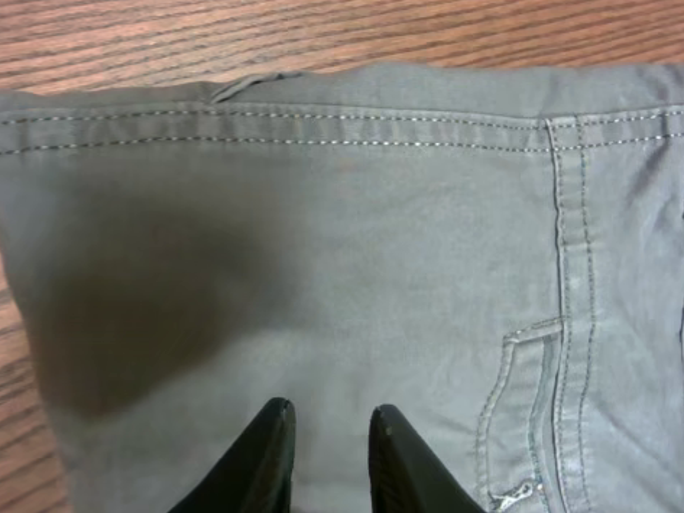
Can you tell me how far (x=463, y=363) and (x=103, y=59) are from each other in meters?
0.17

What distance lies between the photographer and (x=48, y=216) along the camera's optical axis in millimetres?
142

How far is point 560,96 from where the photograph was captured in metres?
0.19

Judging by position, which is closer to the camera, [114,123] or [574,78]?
[114,123]

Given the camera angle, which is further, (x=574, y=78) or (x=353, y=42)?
(x=574, y=78)

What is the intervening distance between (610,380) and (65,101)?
235 millimetres

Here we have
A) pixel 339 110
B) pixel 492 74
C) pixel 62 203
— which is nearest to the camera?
pixel 62 203

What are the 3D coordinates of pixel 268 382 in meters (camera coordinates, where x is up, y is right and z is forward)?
(-0.042, -0.025, 0.158)

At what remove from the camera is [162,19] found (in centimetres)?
15.0

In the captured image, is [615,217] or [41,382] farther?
[615,217]

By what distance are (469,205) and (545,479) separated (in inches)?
4.76

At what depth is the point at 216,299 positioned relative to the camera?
15.3 cm

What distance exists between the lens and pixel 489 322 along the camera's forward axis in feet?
0.62

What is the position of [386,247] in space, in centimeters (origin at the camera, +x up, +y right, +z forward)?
(0.3, 1.6, 17.0)

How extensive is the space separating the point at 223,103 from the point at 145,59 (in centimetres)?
2.8

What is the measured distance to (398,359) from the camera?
0.576 feet

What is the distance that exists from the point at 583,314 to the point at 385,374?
9.3 cm

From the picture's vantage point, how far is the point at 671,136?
214mm

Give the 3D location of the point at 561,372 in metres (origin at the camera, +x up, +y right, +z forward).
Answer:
(-0.049, 0.093, 0.198)

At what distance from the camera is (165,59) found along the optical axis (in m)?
0.15

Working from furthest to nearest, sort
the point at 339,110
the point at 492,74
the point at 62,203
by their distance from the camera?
1. the point at 492,74
2. the point at 339,110
3. the point at 62,203

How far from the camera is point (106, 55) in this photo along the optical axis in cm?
14.6

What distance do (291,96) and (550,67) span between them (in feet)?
0.37
